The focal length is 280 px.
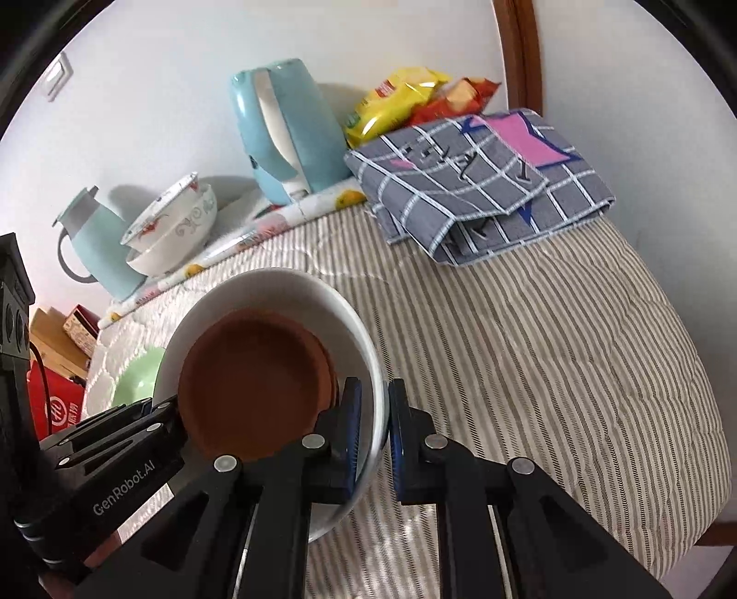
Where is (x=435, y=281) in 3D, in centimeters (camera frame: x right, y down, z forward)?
(5.4, -2.9, 24.7)

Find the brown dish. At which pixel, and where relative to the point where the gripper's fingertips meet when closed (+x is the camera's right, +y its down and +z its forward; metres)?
(254, 383), offset (-0.057, -0.005, -0.010)

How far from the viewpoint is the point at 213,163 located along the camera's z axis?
40.7 centimetres

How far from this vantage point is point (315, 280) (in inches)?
4.59

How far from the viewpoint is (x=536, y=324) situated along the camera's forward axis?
20.2cm

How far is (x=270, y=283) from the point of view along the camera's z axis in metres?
0.127

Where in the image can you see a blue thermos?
(97, 244)

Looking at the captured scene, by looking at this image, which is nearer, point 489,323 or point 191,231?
point 489,323

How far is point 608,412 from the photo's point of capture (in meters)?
0.147

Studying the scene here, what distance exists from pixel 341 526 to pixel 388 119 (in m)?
0.456

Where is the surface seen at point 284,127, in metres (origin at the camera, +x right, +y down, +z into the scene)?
(-0.107, -0.223, 0.274)

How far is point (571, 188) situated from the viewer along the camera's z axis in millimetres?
229

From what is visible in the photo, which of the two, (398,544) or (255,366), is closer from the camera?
(255,366)

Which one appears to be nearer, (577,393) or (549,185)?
(577,393)

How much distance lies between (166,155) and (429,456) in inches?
23.36

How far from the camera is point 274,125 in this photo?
0.872 ft

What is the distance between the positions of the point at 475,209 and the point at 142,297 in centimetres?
50.3

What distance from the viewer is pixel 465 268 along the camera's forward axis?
247mm

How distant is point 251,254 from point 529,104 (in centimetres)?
56.7
